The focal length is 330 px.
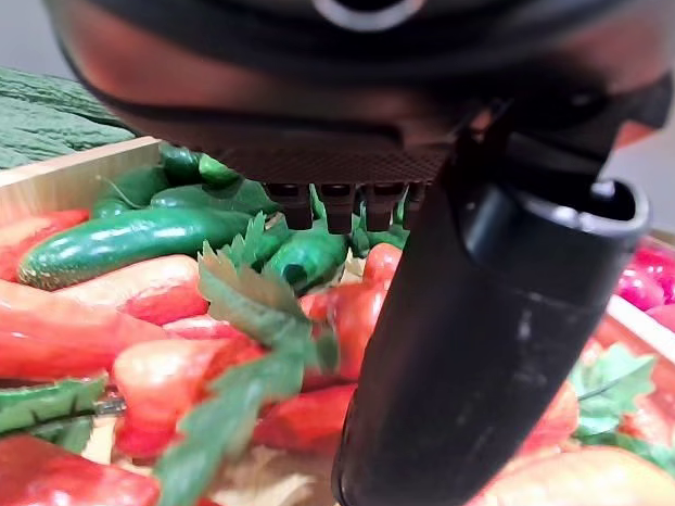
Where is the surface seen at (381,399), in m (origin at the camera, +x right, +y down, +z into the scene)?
(0.009, 0.029, 0.064)

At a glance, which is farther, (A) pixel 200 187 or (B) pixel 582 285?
(A) pixel 200 187

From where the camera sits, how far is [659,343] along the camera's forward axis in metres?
0.161

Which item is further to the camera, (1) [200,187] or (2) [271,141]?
(1) [200,187]

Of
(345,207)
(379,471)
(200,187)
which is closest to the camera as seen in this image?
(379,471)

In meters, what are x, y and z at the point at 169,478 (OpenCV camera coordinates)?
(-0.049, 0.066, 0.097)

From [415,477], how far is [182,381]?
8.1cm

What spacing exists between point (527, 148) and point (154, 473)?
12.5cm

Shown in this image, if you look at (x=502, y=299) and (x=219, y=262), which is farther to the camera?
(x=219, y=262)

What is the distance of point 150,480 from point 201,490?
1.6 centimetres

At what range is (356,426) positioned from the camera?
0.243 feet

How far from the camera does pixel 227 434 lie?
0.102 meters

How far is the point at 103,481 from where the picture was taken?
86 mm

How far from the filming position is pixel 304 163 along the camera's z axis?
73mm

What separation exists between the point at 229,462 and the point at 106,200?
22.7cm

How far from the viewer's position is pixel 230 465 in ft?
0.362

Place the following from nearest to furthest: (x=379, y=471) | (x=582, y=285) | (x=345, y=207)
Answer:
(x=582, y=285)
(x=379, y=471)
(x=345, y=207)

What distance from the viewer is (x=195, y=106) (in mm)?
51

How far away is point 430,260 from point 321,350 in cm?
7.3

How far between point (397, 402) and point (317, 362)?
0.057 m

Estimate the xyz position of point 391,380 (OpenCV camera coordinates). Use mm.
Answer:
(10, 24, 61)

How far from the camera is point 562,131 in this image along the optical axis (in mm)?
47

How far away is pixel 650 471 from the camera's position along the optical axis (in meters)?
0.090
